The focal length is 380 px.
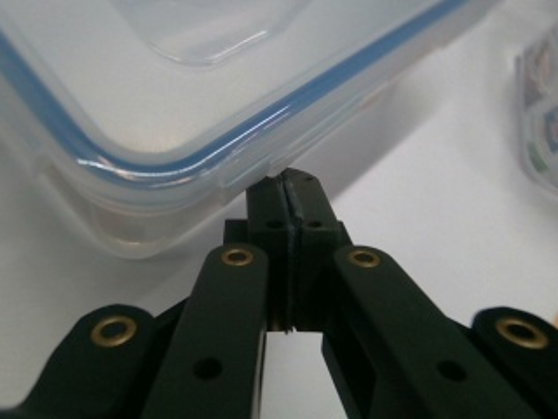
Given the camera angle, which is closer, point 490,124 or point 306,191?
point 306,191

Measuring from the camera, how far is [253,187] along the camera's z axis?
10.6cm

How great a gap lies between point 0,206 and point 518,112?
10.57 inches

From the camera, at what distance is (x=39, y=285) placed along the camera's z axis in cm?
10.7

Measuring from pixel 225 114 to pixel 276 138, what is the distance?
0.212ft

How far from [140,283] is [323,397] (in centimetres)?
7.2

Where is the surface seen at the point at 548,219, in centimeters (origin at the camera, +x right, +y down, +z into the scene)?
(14.4, 0.5, 21.3)

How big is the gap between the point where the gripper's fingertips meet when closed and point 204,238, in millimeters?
30

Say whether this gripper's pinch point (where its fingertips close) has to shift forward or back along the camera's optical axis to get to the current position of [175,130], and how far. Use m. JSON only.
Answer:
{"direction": "forward", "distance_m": 0.038}

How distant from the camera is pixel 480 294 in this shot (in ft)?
0.569

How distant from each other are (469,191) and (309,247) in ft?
0.478

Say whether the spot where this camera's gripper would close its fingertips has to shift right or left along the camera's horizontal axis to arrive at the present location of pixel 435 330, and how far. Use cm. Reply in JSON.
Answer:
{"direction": "right", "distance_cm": 2.7}

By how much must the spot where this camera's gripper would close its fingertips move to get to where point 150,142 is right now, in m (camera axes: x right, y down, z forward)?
(-0.046, -0.021, 0.032)

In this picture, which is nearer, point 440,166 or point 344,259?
point 344,259

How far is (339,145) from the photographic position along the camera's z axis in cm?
17.5

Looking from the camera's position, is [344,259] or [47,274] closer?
[344,259]

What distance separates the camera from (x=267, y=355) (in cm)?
12.6

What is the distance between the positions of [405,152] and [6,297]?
17.4 centimetres

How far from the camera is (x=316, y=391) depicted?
0.127 m

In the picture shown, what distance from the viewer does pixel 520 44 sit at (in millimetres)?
277

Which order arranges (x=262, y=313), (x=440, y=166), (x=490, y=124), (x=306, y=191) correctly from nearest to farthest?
(x=262, y=313) < (x=306, y=191) < (x=440, y=166) < (x=490, y=124)

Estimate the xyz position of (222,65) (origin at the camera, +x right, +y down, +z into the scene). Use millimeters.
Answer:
(-26, -64, 168)

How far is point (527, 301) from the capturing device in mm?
183

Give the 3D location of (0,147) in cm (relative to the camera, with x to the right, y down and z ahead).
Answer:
(-9.2, -2.0, 11.8)

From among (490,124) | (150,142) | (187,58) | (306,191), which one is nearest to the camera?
(306,191)

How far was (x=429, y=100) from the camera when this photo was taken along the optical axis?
0.213 m

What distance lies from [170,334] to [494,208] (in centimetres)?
18.7
